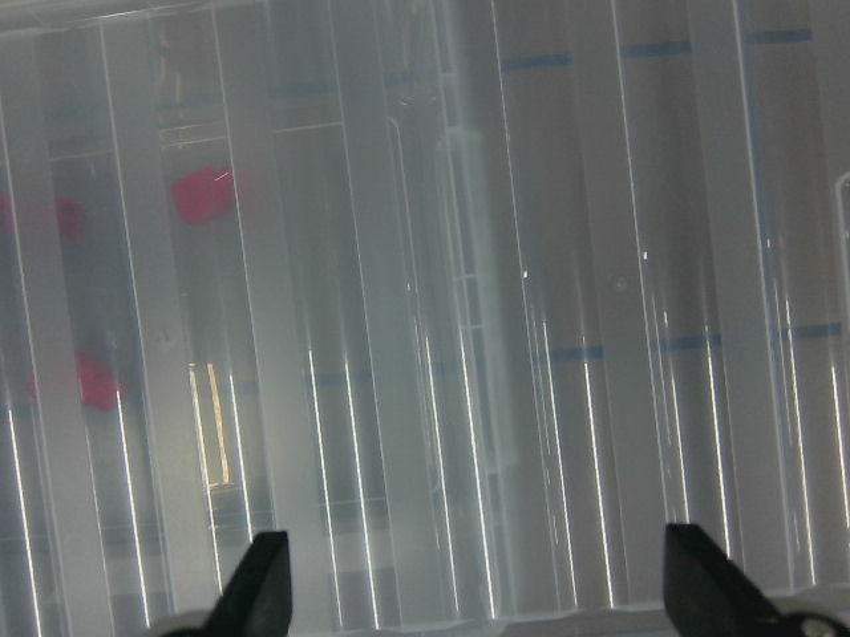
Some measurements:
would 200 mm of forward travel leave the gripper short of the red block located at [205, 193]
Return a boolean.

true

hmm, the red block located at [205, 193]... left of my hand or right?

left

